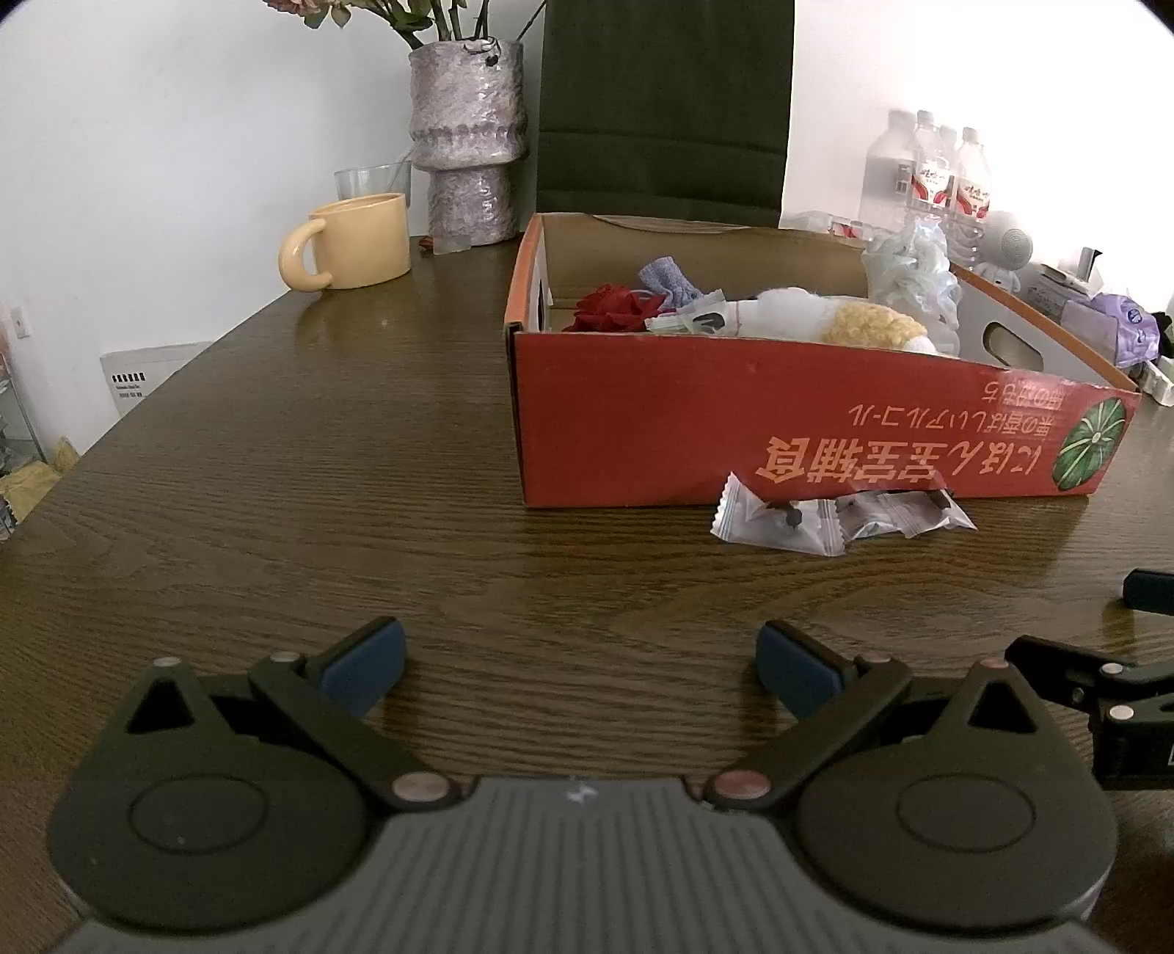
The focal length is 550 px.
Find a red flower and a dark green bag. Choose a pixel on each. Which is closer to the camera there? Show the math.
Red flower: at (609, 310), depth: about 29.0 cm
Dark green bag: at (666, 100), depth: about 44.0 cm
Comparison: 29.0 < 44.0
Answer: red flower
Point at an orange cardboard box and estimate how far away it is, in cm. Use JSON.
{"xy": [617, 419], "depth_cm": 18.1}
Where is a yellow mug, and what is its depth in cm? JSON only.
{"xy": [360, 236], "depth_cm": 42.3}
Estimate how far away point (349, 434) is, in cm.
25.4
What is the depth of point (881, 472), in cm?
20.0
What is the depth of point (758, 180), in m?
0.48
